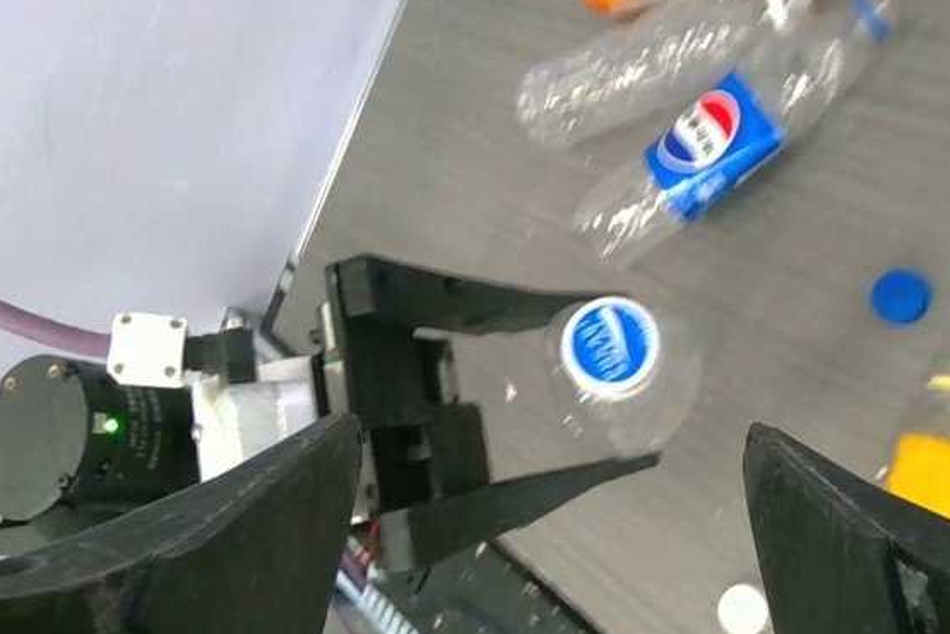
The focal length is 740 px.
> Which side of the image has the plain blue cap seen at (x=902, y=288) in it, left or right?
right
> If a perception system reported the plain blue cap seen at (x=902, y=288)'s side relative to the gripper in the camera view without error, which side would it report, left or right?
right
